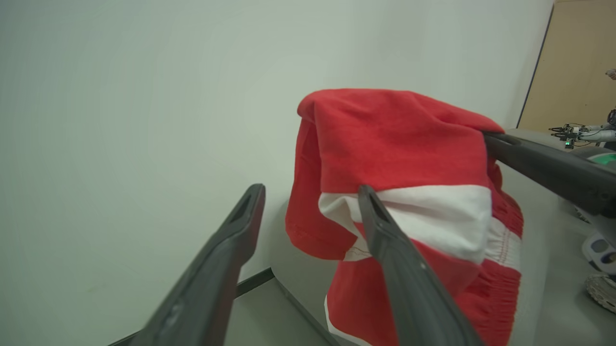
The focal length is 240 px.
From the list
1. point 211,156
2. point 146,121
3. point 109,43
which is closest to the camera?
point 109,43

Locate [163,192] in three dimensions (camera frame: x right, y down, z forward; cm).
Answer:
(-29.9, 2.3, 47.3)

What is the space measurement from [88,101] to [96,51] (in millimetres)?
78

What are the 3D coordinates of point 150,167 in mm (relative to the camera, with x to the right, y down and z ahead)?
(-305, -27, 442)

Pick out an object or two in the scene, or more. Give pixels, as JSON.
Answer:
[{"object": "white band", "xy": [433, 212]}]

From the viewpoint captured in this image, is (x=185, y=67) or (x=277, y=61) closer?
(x=185, y=67)

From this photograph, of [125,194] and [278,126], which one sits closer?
[125,194]

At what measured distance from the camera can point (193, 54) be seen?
41.6cm

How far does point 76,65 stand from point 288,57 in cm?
38.1

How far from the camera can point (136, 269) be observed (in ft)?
1.60

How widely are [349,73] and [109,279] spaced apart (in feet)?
2.49

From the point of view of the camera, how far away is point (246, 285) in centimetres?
70.7

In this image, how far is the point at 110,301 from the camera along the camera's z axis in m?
0.47

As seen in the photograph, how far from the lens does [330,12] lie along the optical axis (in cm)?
54.5

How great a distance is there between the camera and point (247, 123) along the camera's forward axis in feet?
1.76

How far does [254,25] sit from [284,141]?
26.5cm

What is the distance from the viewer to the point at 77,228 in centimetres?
39.5

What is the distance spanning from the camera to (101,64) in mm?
343
